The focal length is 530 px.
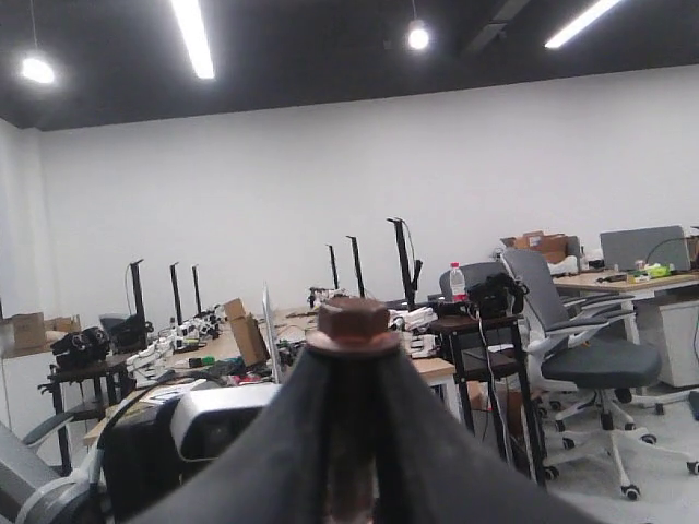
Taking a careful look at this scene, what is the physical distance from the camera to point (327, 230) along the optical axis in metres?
5.05

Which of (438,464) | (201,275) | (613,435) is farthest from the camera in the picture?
(201,275)

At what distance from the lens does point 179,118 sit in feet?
16.93

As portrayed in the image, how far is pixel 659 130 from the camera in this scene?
17.072 ft

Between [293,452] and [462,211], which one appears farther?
[462,211]

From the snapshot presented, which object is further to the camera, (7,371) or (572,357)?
(7,371)

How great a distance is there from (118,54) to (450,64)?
303.5 centimetres

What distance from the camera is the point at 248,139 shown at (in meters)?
5.14

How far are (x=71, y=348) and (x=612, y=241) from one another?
3622 mm

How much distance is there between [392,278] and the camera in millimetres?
5005

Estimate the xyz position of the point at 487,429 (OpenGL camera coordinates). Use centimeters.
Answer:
(62.6, -87.7, -245.2)

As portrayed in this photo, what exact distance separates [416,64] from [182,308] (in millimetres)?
3222

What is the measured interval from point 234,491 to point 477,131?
538.6 centimetres

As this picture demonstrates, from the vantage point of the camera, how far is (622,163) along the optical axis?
16.964 ft

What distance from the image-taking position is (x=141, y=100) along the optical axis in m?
5.21

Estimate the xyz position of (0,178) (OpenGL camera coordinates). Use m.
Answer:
(-3.035, 0.513, -4.667)

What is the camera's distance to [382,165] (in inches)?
202.55

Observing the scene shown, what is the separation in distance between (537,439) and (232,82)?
13.881 feet

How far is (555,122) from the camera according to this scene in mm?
5216

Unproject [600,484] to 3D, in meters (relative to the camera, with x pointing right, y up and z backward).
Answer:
(1.115, -1.102, -2.406)

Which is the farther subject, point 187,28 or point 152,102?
point 152,102

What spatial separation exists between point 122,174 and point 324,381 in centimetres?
544.8

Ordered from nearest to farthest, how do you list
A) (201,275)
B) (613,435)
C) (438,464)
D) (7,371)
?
(438,464), (613,435), (7,371), (201,275)
